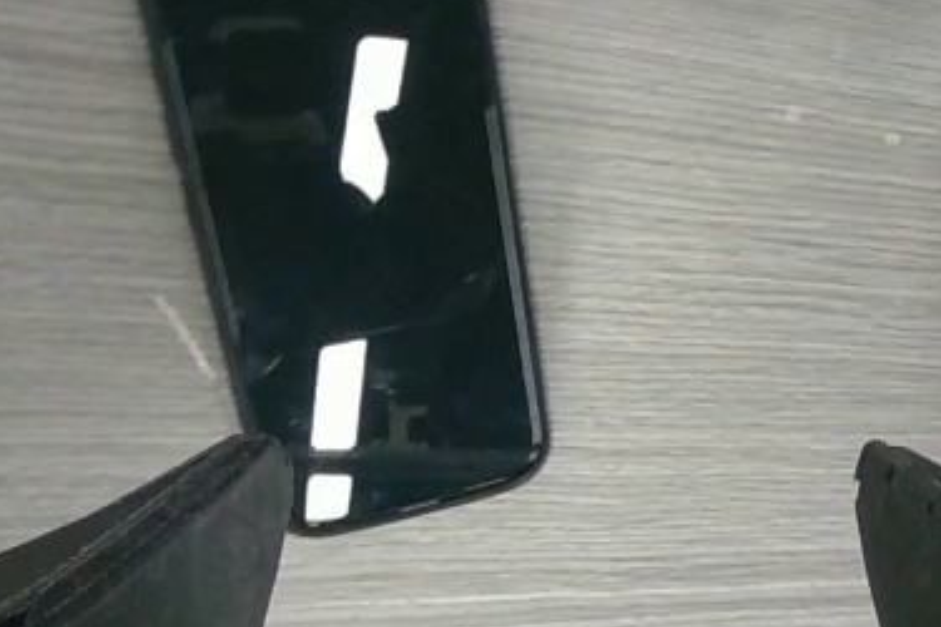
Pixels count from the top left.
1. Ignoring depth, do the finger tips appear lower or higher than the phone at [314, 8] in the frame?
Lower.
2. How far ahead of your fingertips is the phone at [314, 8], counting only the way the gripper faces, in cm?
11.7 centimeters.
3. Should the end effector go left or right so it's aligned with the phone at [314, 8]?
Left.
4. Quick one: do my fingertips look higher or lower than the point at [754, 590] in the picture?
Higher.
